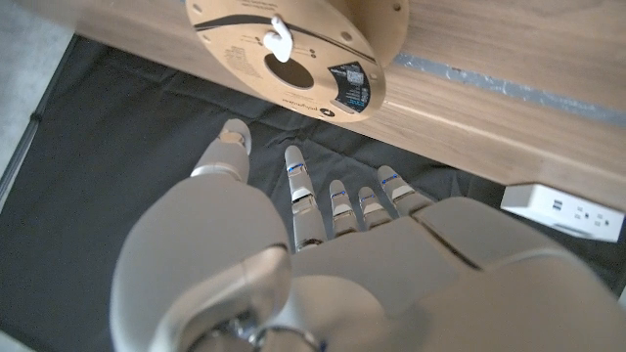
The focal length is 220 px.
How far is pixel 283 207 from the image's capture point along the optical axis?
52.9 centimetres

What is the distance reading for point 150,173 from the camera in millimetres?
581

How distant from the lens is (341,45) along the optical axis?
0.156 m

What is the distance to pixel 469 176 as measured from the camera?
18.97 inches

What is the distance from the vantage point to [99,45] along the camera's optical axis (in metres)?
0.623

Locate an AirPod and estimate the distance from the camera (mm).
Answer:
(279, 36), 169 mm

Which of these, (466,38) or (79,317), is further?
(79,317)

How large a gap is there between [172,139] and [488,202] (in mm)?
773

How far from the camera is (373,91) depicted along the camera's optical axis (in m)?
0.194

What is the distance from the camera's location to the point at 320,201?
518 mm

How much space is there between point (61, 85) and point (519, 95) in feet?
3.421

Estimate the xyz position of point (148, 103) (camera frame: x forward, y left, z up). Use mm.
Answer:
(590, 434, 196)

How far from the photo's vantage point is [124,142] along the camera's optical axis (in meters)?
0.596

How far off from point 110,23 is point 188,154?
0.945 feet

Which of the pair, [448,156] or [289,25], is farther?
[448,156]

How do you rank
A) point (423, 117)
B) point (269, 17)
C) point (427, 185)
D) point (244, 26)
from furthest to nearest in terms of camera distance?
point (427, 185), point (423, 117), point (244, 26), point (269, 17)

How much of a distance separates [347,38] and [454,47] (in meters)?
0.121

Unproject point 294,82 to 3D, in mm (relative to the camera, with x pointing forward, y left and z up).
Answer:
(243, 15, 102)
